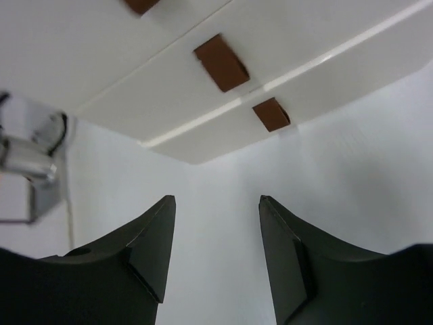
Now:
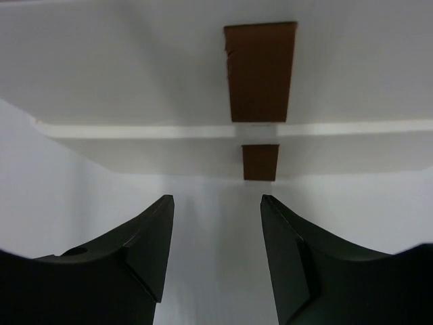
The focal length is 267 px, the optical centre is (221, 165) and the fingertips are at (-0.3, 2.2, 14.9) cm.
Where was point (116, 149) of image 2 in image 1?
[188, 144]
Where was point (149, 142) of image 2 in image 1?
[202, 129]
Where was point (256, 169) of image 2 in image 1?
[272, 122]
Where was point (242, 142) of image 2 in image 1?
[251, 105]
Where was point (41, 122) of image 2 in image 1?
[142, 141]
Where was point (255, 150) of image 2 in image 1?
[262, 107]
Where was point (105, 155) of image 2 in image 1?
[184, 152]
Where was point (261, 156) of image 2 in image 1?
[269, 110]
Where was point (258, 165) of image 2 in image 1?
[272, 118]
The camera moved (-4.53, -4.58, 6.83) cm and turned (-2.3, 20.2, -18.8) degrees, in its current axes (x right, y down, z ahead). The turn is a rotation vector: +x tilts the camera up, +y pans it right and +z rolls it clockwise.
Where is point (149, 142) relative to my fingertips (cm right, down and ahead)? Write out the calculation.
In image 1: (202, 129)
Lens distortion: small
Corrected for the turn = (202, 129) rotated by (2.3, -20.2, 18.8) degrees = (118, 94)
Disparity in y = 94 - 142 = -48 px
Pixels from centre = 94 - 165 = -71 px
Depth = (focal length * move down - pixels from centre * move ahead) / disparity = (267 * (-4.58) - (-71) * 6.83) / (-48) = (-1222.86 - (-484.93)) / (-48) = -737.93 / (-48) = 15.4 cm
Right of the camera = (x - centre x) * depth / focal length = (149 - 221) * 15.4 / 267 = -4.2 cm
Down from the camera = (y - centre y) * depth / focal length = (142 - 165) * 15.4 / 267 = -1.3 cm
Offset = (right, down, depth) - fingertips = (-4.2, -1.3, 15.4) - (-0.3, 2.2, 14.9) = (-3.9, -3.5, 0.5) cm
Would closing now pinch that exact spot? no
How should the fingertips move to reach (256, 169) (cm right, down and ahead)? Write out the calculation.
In image 1: (272, 122)
Lens distortion: small
Corrected for the turn = (272, 122) rotated by (2.3, -20.2, 18.8) degrees = (191, 115)
Disparity in x = 191 - 256 = -65 px
Pixels from centre = 191 - 221 = -30 px
Depth = (focal length * move right - pixels from centre * move ahead) / disparity = (267 * (-4.53) - (-30) * 6.83) / (-65) = (-1209.51 - (-204.9)) / (-65) = -1004.61 / (-65) = 15.5 cm
Right of the camera = (x - centre x) * depth / focal length = (256 - 221) * 15.5 / 267 = 2.0 cm
Down from the camera = (y - centre y) * depth / focal length = (169 - 165) * 15.5 / 267 = 0.2 cm
Offset = (right, down, depth) - fingertips = (2.0, 0.2, 15.5) - (-0.3, 2.2, 14.9) = (2.3, -2.0, 0.6) cm
Would closing now pinch that exact spot? no
